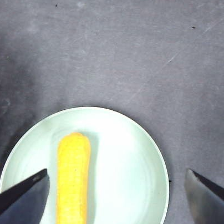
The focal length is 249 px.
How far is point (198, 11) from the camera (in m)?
0.409
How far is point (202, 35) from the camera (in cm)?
39.4
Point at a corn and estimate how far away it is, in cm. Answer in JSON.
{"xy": [72, 190], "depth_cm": 28.1}
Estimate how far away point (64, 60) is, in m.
0.379
